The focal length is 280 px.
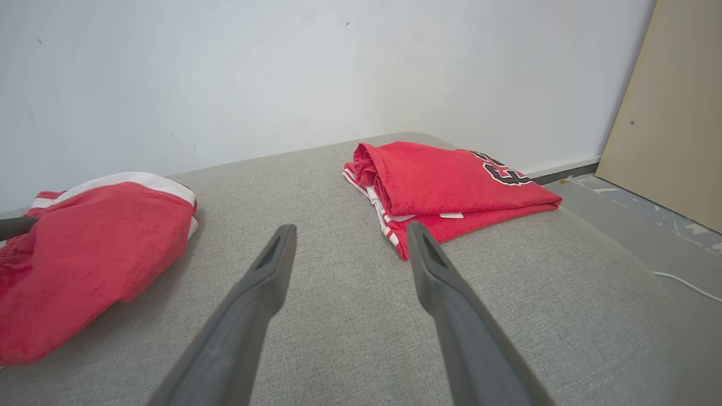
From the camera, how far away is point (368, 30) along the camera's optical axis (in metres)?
0.59

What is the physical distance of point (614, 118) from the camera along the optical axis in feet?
2.86

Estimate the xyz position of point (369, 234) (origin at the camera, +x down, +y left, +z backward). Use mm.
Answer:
(12, -8, -274)

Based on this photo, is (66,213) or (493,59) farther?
(493,59)

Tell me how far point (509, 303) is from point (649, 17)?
1102 mm

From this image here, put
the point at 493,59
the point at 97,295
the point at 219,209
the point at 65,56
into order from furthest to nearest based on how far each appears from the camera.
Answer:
the point at 493,59, the point at 65,56, the point at 219,209, the point at 97,295

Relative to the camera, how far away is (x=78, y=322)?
17.3 cm

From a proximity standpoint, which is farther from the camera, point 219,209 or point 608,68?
point 608,68

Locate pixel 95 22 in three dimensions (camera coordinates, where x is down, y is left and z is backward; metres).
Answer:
(-0.360, 0.481, -0.467)

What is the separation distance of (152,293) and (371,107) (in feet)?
1.94

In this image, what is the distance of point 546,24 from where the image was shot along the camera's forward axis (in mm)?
678

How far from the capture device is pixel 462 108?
732 mm

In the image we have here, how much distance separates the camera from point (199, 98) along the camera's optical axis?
0.57 meters

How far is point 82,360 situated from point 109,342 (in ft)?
0.06

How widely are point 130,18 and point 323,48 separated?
1.167ft

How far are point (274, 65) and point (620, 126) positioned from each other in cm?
104.6

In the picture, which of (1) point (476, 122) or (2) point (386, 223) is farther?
(1) point (476, 122)

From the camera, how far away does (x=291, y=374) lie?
180 mm

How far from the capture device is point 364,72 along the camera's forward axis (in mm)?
629

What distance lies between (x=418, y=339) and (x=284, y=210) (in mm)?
201

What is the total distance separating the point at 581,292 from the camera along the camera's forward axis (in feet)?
0.72

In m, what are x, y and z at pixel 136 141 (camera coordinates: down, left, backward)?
(-0.172, 0.480, -0.575)

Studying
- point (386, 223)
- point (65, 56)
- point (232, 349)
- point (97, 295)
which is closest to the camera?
point (232, 349)
